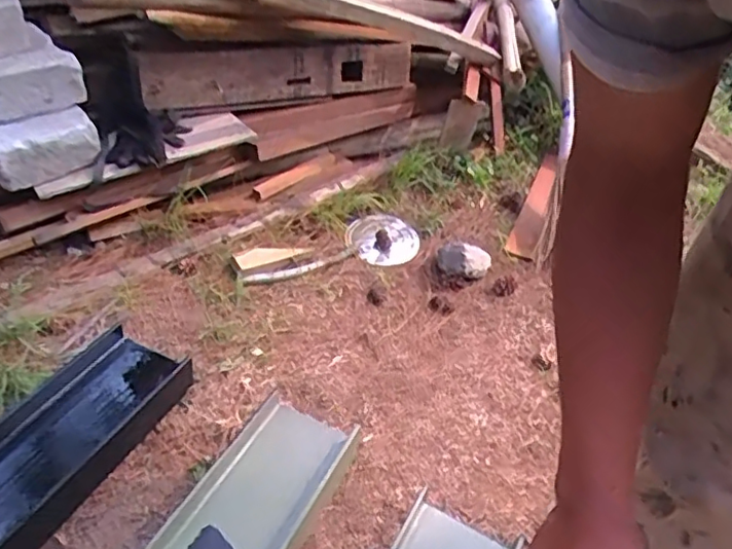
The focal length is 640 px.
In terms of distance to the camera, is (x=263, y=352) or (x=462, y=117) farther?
(x=462, y=117)

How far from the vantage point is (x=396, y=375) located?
123.8cm

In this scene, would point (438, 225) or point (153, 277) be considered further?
point (438, 225)

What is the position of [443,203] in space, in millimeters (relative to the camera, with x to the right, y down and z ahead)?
(208, -192, 1708)

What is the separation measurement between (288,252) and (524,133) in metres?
0.984

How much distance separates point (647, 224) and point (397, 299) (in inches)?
39.69

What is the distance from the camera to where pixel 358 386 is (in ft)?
3.947

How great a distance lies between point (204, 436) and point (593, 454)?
2.516 feet

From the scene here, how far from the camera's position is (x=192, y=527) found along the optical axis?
83.5 cm

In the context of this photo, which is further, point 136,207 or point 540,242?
point 540,242

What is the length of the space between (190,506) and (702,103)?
75.0 cm

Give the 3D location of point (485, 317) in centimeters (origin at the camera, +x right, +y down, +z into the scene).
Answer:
(26.3, 9.4, 140.0)

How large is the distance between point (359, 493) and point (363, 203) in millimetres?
818

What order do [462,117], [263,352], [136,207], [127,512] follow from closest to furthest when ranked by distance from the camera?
[127,512], [263,352], [136,207], [462,117]

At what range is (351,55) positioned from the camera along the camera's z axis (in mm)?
1695

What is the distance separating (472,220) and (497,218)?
0.070 metres

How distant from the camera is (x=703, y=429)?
1.972 feet

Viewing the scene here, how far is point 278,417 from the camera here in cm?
100.1

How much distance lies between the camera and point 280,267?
4.678 ft

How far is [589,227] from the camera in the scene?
1.378 feet

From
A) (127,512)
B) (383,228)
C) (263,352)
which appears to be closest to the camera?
(127,512)

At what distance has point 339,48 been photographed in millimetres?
1656

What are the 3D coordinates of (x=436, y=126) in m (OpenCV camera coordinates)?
(0.224, -0.469, 2.024)
